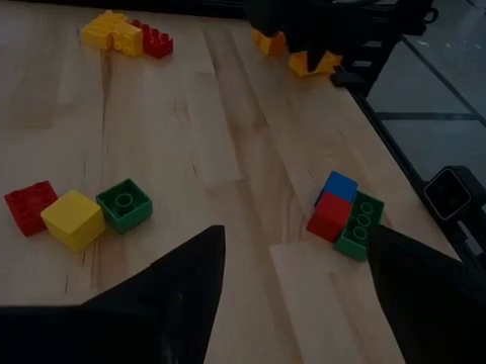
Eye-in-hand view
Question: Depth of the small yellow block near column 72, row 216 from the viewer?
[A] 17.0 centimetres
[B] 24.2 centimetres
[C] 34.6 centimetres
Answer: B

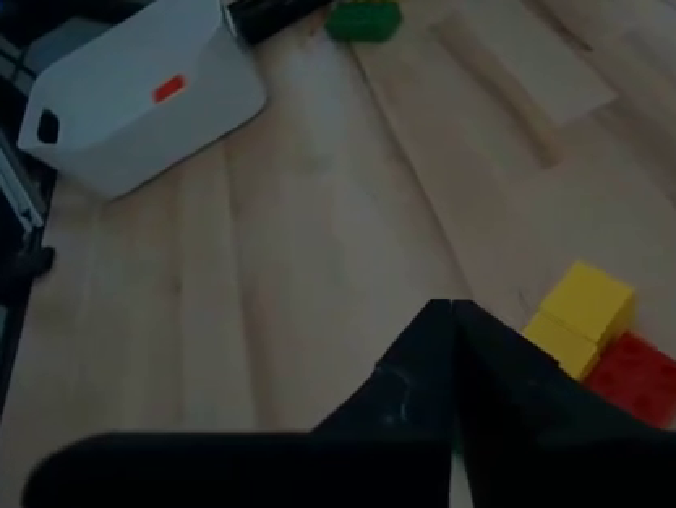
Question: Depth of the green block near column 363, row 18 from the viewer?
[A] 68.6 centimetres
[B] 102.9 centimetres
[C] 45.8 centimetres
[D] 154.4 centimetres
Answer: C

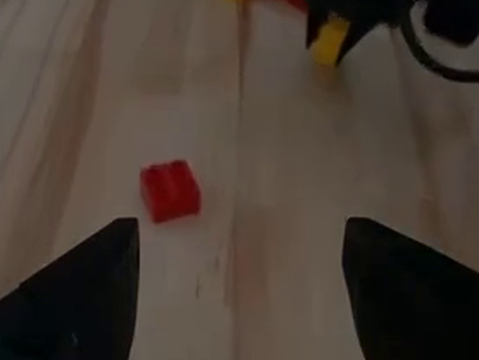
Question: Depth of the small red plastic block near column 169, row 186 from the viewer?
[A] 10.9 centimetres
[B] 64.2 centimetres
[C] 19.7 centimetres
[D] 35.6 centimetres
Answer: D

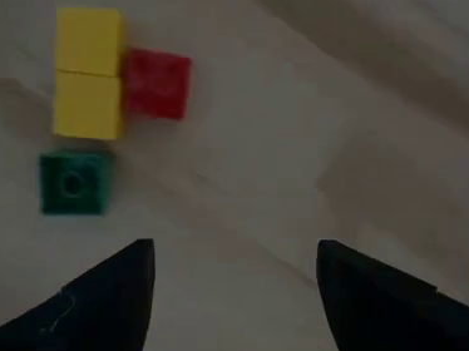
Question: Depth of the small green block from the viewer?
[A] 20.8 centimetres
[B] 14.1 centimetres
Answer: A

